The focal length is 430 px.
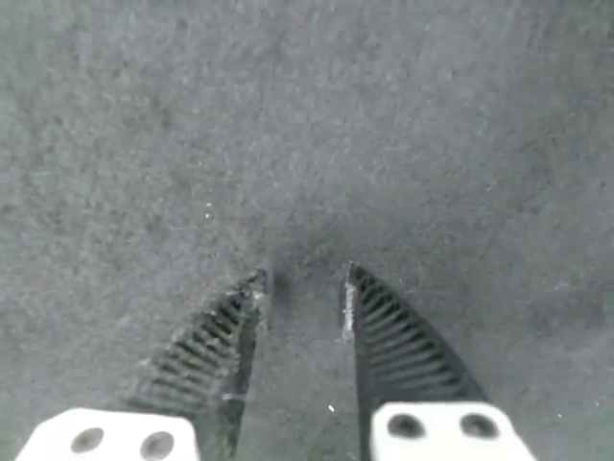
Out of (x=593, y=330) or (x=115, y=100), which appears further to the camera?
(x=593, y=330)

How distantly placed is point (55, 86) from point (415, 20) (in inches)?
3.61

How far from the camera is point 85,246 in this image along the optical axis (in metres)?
0.123

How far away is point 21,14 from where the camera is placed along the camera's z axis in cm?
10.0

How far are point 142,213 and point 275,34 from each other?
6.0cm

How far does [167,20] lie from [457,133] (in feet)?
0.273

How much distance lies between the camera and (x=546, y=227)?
0.460 ft

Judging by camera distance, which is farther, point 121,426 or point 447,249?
point 447,249

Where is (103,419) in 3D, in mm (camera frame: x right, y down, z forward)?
(-35, 34, 76)

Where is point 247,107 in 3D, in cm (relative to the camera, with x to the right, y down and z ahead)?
(-1.4, -3.1, 11.6)

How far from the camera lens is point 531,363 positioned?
0.158 m

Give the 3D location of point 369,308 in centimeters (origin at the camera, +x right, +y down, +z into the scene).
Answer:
(1.7, 2.1, 10.9)

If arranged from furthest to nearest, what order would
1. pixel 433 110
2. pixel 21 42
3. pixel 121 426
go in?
pixel 433 110, pixel 21 42, pixel 121 426

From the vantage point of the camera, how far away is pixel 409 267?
0.139 m

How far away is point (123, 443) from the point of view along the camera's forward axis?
7.2 centimetres

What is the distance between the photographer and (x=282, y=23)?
0.110 metres

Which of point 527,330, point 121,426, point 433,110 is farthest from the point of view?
point 527,330

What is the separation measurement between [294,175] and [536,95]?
0.073 m

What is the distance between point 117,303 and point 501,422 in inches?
4.16

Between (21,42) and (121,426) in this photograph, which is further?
(21,42)

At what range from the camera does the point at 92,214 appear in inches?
4.74

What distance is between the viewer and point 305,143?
0.121 metres
